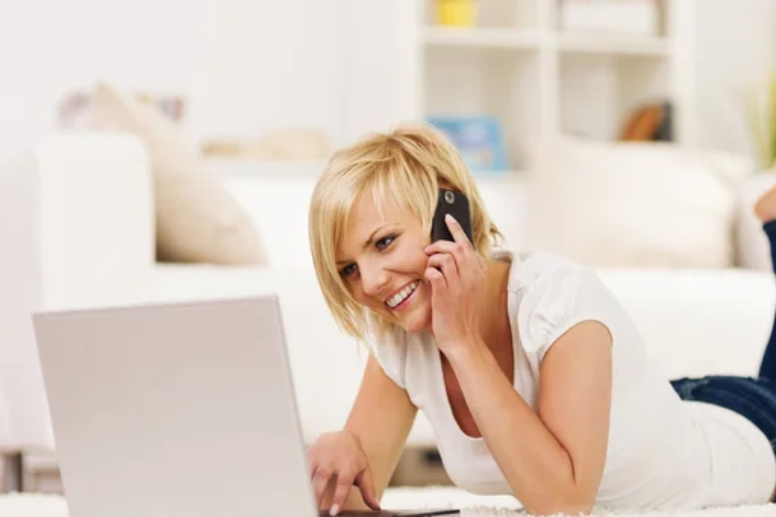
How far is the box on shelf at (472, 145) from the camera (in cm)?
455.5
